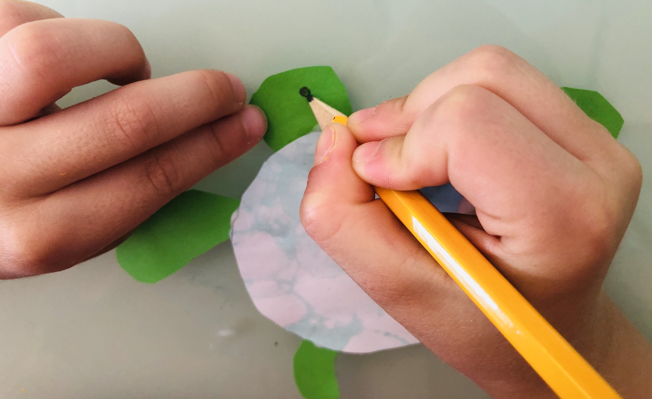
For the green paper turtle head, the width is 0.023 m.
